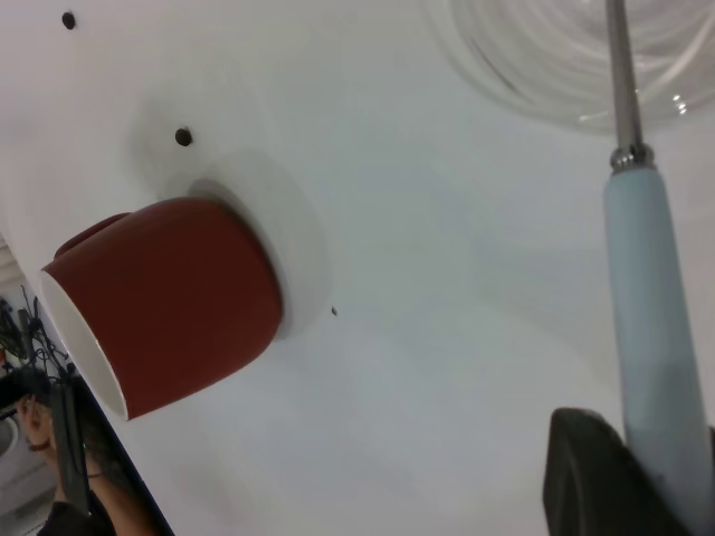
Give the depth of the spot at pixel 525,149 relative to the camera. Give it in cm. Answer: 18.7 centimeters
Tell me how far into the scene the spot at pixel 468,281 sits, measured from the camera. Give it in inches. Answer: 9.0 inches
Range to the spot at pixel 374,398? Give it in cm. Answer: 31.6 centimeters
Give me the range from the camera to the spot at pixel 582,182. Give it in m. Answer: 0.178 meters
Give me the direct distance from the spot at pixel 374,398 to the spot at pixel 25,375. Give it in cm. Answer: 200.7 centimeters
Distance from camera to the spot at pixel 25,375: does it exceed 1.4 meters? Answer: yes
